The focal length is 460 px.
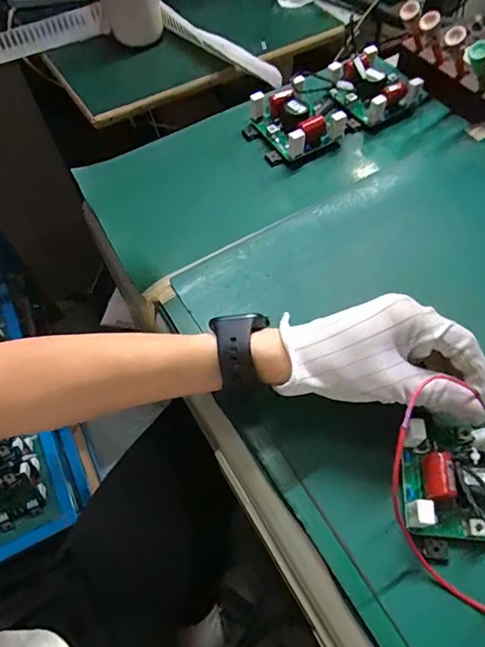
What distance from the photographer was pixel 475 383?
0.282m

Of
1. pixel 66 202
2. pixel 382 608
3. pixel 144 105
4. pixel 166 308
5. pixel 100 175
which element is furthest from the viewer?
pixel 66 202

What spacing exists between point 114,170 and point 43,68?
293 millimetres

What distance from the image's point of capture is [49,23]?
608 mm

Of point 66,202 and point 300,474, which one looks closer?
point 300,474

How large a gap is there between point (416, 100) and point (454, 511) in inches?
16.91

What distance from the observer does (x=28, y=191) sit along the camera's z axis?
32.92 inches

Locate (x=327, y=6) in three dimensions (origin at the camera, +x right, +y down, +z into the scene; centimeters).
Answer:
(12.9, -48.2, 69.3)

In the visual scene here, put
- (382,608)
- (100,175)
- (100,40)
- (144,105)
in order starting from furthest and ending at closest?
(100,40) > (144,105) > (100,175) > (382,608)

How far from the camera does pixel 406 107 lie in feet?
1.658

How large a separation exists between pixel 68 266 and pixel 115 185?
0.573 metres

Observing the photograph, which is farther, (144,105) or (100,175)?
(144,105)

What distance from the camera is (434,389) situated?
0.283 metres

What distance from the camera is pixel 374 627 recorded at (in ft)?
0.927

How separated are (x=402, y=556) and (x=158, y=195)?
1.326 ft

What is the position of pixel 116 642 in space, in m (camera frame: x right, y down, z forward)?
(-0.139, 0.351, 0.502)

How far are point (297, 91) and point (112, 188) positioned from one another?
0.733 ft

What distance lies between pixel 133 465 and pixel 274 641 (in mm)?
430

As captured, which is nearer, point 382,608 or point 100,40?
point 382,608

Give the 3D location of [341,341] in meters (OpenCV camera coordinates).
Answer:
(0.062, 0.011, 0.288)

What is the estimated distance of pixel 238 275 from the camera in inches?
16.37

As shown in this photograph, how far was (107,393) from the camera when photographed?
0.316 m

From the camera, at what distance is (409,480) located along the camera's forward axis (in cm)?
30.9
